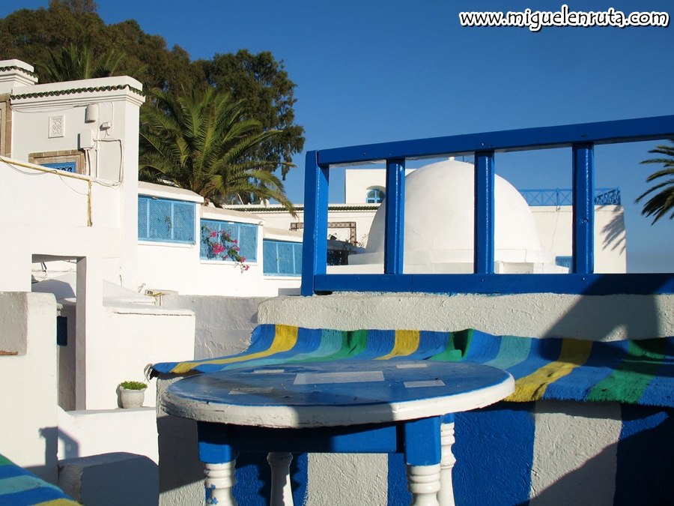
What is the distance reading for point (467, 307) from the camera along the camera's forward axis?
9.07 ft

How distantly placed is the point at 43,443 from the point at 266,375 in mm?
3284

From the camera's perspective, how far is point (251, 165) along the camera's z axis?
1917 cm

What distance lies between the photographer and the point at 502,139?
296 centimetres

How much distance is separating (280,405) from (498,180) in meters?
11.4

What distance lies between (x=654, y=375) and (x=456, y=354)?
75 centimetres

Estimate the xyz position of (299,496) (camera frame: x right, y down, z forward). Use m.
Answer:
(-0.16, 1.03, 2.55)

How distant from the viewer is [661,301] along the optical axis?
242 centimetres

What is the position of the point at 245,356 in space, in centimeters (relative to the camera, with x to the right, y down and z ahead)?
(-42, 47, 277)

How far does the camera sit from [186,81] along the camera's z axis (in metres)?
26.7

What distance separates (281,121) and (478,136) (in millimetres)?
28170

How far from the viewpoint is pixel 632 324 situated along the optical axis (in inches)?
97.1

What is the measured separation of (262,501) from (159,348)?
8054 mm

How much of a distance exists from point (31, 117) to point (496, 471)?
13.8 meters

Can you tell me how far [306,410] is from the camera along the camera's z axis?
53.1 inches

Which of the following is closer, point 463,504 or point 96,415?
point 463,504

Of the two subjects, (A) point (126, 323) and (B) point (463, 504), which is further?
(A) point (126, 323)

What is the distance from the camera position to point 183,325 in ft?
34.0

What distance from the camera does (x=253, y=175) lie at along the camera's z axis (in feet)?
60.2

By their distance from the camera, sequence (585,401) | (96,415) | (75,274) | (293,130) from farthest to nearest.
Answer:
(293,130) → (75,274) → (96,415) → (585,401)

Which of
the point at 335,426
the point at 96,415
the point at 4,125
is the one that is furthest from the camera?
the point at 4,125

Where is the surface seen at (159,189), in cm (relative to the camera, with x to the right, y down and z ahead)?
(-410, -147, 1388)
